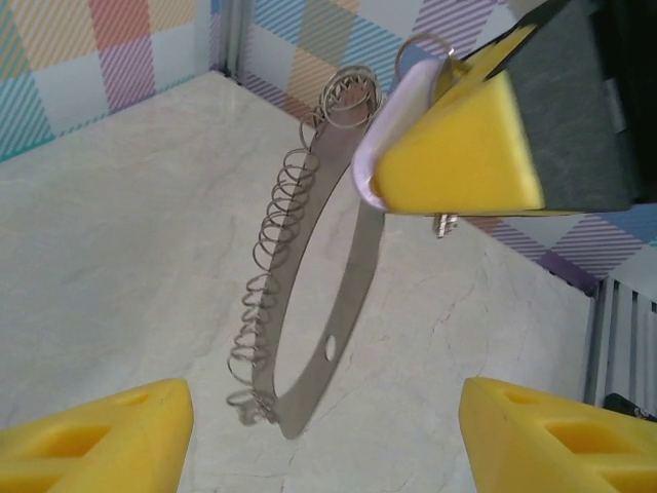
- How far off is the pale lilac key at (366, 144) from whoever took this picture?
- 11.2 centimetres
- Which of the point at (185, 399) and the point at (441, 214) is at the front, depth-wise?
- the point at (185, 399)
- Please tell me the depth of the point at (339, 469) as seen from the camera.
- 35.3 centimetres
